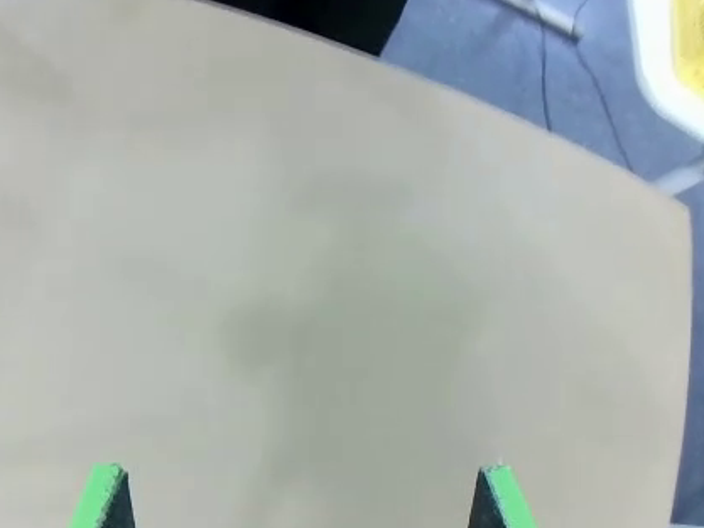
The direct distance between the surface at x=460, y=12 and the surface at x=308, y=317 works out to 1.561 m.
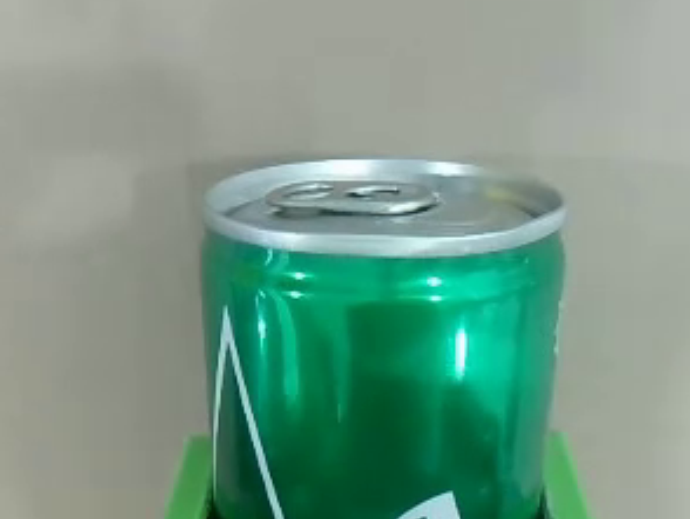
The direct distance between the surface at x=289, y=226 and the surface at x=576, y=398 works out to 0.098 m.
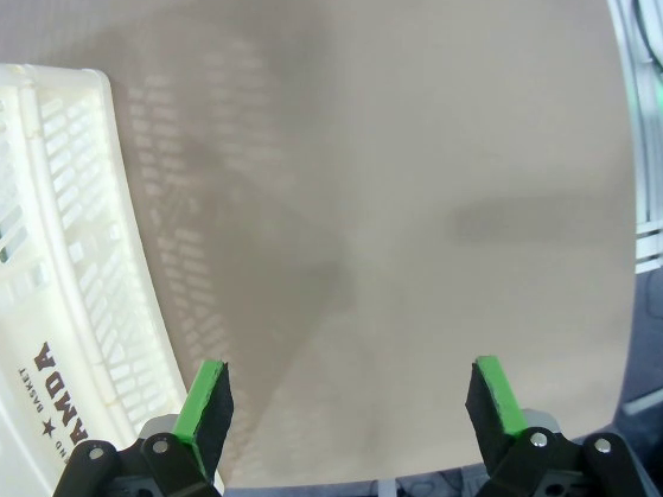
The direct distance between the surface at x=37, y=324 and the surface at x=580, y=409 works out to 0.395 m.
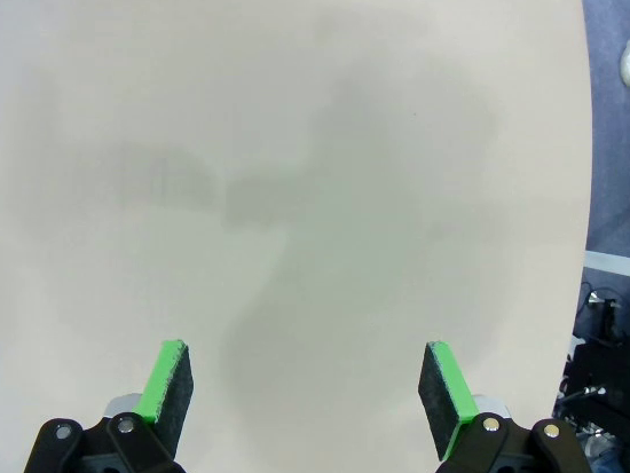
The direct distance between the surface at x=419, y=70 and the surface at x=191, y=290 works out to 0.223 m.
